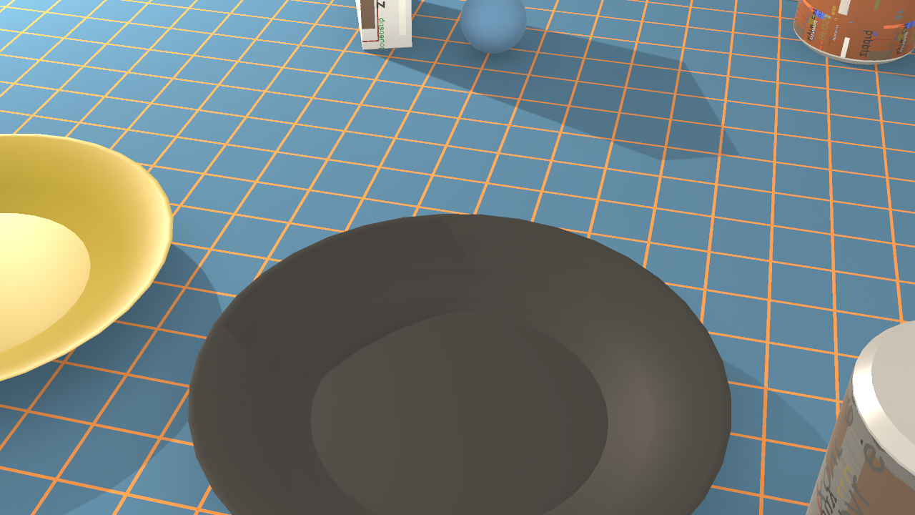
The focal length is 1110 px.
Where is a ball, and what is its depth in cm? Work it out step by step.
Location: (493, 23)
Edge pixels: (461, 26), (525, 26)
Size in the image = 525 - 461 = 64 px
Real size: about 3.8 cm
Depth = focal length * real size / size in the image = 1110 * 3.8 / 64 = 65.9 cm
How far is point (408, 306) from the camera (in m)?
0.486
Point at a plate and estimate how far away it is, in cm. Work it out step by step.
Location: (459, 379)
Edge pixels: (195, 364), (723, 364)
Size in the image = 723 - 195 = 528 px
Real size: about 20.5 cm
Depth = focal length * real size / size in the image = 1110 * 20.5 / 528 = 43.1 cm
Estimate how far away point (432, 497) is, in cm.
40.7
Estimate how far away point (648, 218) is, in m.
0.548
